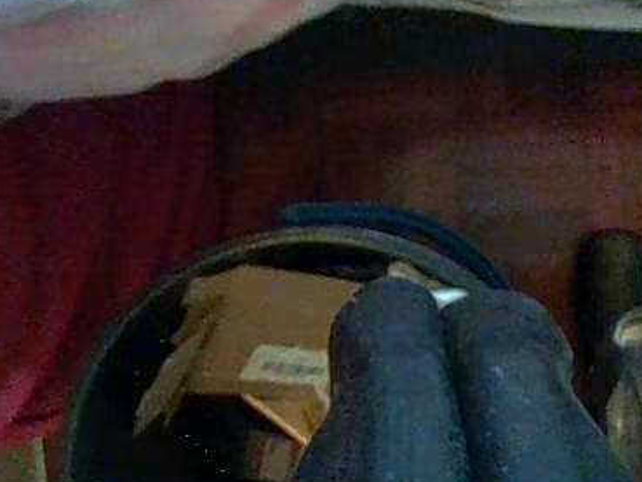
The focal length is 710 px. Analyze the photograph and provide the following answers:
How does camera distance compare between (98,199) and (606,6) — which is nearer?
(606,6)

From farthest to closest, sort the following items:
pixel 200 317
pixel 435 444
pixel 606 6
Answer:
pixel 200 317
pixel 606 6
pixel 435 444

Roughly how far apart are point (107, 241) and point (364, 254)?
19.1 centimetres

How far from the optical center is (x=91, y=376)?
15.88 inches

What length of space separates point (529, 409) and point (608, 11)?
38.7 centimetres

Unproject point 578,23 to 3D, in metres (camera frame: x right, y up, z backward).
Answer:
(0.152, 0.129, -0.412)

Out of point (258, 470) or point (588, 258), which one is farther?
point (588, 258)

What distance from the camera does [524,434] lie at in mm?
61

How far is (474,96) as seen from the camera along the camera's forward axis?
2.153 ft

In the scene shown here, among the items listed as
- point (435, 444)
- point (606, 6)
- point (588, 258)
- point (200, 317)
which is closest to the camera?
point (435, 444)

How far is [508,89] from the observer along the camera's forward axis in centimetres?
65.1

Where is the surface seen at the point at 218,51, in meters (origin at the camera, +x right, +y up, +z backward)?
(-0.041, 0.076, -0.292)

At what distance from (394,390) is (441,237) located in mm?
357

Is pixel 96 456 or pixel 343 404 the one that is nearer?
pixel 343 404

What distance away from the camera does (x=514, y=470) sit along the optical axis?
59 mm

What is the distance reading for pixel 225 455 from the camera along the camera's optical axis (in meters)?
0.524

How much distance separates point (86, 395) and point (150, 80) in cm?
19.5

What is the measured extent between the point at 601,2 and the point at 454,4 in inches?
3.16

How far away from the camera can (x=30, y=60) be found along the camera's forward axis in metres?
0.282

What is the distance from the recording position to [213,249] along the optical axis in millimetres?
395

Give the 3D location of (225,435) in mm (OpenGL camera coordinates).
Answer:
(-72, -146, -524)

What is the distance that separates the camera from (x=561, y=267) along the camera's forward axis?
2.135 feet

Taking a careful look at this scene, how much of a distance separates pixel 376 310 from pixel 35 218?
0.361m
